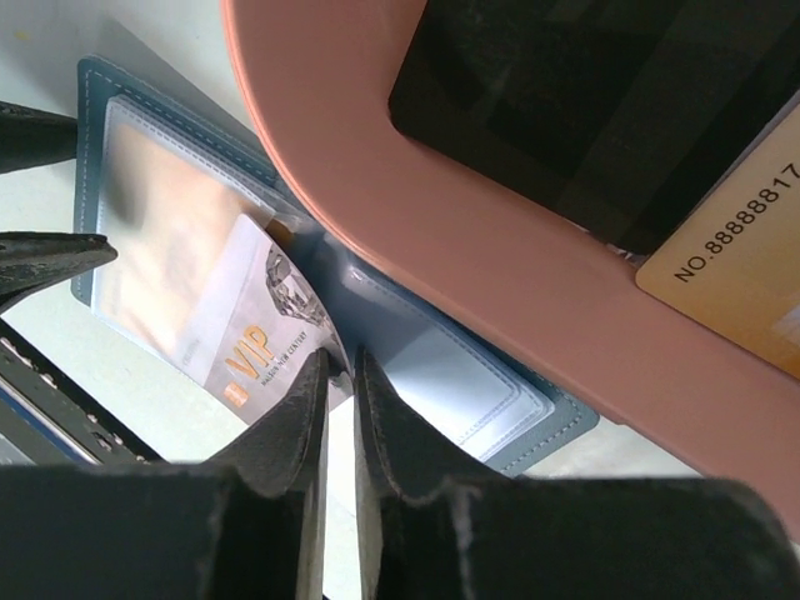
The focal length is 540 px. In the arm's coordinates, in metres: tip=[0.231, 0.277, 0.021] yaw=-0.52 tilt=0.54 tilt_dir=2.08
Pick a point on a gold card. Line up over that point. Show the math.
Gold card: pixel (761, 269)
Spot straight below the gripper: (346, 356)
Gap right in the image ~ 0.080 m
Gap up in the image ~ 0.054 m
Image right, in the arm's axes = (cos(yaw), sin(yaw)) = (cos(-0.52), sin(-0.52)) = (0.868, -0.497)
Image up, in the arm's axes = (-sin(yaw), cos(yaw)) = (0.497, 0.868)
Move = gap right * image right + gap up * image up = 0.080 * (0.868, -0.497) + 0.054 * (0.497, 0.868) = (0.096, 0.007) m
Goal = tip + move = (0.231, 0.277) + (0.096, 0.007) = (0.327, 0.284) m
Length of the move = sqrt(0.096**2 + 0.007**2) = 0.096 m
Lined up already (within 0.02 m)? 0.096 >= 0.02, so no
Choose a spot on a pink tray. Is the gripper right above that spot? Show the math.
Pink tray: pixel (474, 246)
Spot straight below the gripper: (346, 356)
Gap right in the image ~ 0.035 m
Gap up in the image ~ 0.055 m
Image right, in the arm's axes = (cos(yaw), sin(yaw)) = (cos(-0.52), sin(-0.52)) = (0.868, -0.497)
Image up, in the arm's axes = (-sin(yaw), cos(yaw)) = (0.497, 0.868)
Move = gap right * image right + gap up * image up = 0.035 * (0.868, -0.497) + 0.055 * (0.497, 0.868) = (0.058, 0.030) m
Goal = tip + move = (0.231, 0.277) + (0.058, 0.030) = (0.289, 0.307) m
Length of the move = sqrt(0.058**2 + 0.030**2) = 0.065 m
Lined up (within 0.02 m)? 0.065 >= 0.02, so no
